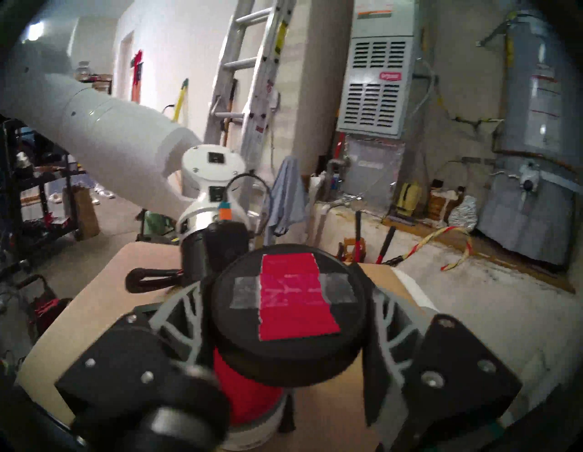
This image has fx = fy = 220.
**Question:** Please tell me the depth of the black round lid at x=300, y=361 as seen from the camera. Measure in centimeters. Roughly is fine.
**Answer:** 7 centimeters

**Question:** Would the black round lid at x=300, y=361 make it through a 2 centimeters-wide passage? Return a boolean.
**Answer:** False

